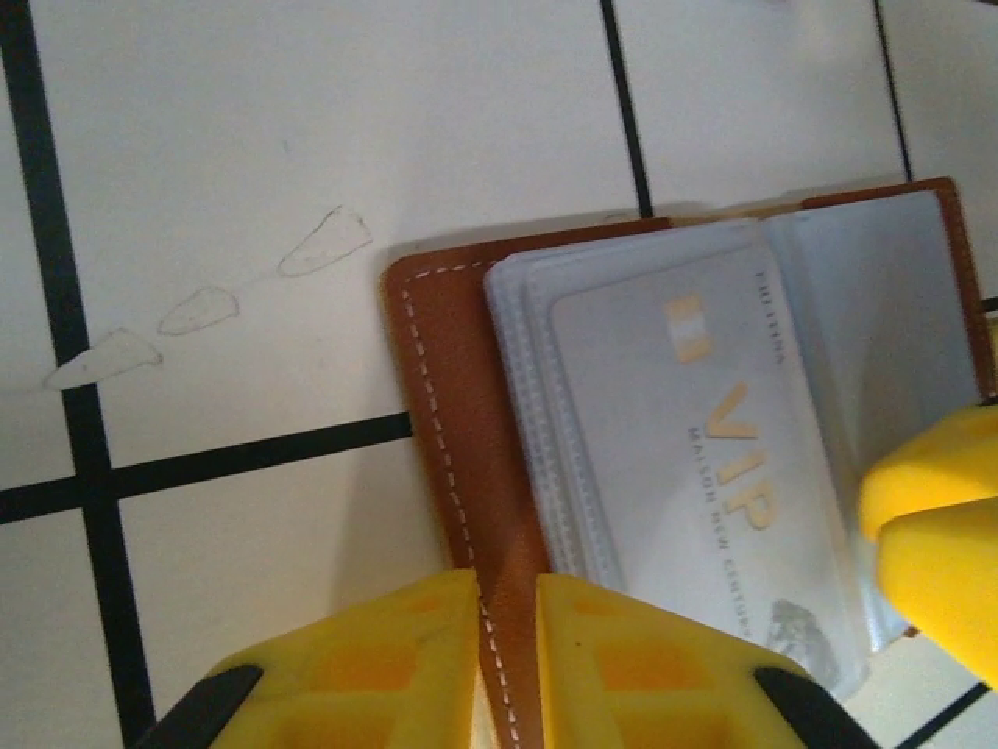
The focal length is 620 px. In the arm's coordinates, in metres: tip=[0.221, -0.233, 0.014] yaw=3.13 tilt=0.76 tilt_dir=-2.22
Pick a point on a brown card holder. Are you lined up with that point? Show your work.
Brown card holder: at (448, 359)
Where the gripper would land if lowered straight down: (498, 599)
Error right in the picture ≈ -0.008 m
Error up in the picture ≈ 0.037 m
Picture right, in the arm's axes = (cos(yaw), sin(yaw)) = (cos(3.13), sin(3.13)) = (-1.000, 0.012)
Picture up, in the arm's axes = (-sin(yaw), cos(yaw)) = (-0.012, -1.000)
Move = error right · picture right + error up · picture up = -0.008 · (-1.000, 0.012) + 0.037 · (-0.012, -1.000) = (0.008, -0.037) m
Goal = tip + move = (0.221, -0.233) + (0.008, -0.037) = (0.229, -0.270) m
Distance to move = √(0.008² + (-0.037)²) = 0.038 m
Lined up (within 0.02 m)? 0.038 ≥ 0.02, so no
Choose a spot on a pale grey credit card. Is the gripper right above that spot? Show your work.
Pale grey credit card: at (691, 398)
Where the gripper would land if lowered straight down: (498, 599)
Error right in the picture ≈ 0.033 m
Error up in the picture ≈ 0.031 m
Picture right, in the arm's axes = (cos(yaw), sin(yaw)) = (cos(3.13), sin(3.13)) = (-1.000, 0.012)
Picture up, in the arm's axes = (-sin(yaw), cos(yaw)) = (-0.012, -1.000)
Move = error right · picture right + error up · picture up = 0.033 · (-1.000, 0.012) + 0.031 · (-0.012, -1.000) = (-0.033, -0.031) m
Goal = tip + move = (0.221, -0.233) + (-0.033, -0.031) = (0.188, -0.264) m
Distance to move = √((-0.033)² + (-0.031)²) = 0.045 m
Lined up (within 0.02 m)? 0.045 ≥ 0.02, so no
